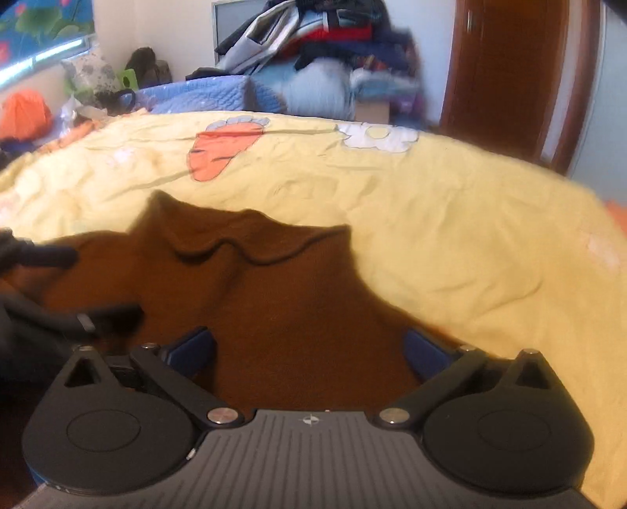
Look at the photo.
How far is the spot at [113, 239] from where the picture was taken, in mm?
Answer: I'd say 180 mm.
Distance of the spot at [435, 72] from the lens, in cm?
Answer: Roughly 148.9 cm.
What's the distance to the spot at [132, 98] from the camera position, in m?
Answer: Around 0.634 m.
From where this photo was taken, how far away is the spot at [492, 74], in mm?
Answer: Looks like 1346 mm.
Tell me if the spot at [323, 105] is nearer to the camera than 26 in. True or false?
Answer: False
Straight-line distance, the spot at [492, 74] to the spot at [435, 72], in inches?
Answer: Best guess: 16.2 in.
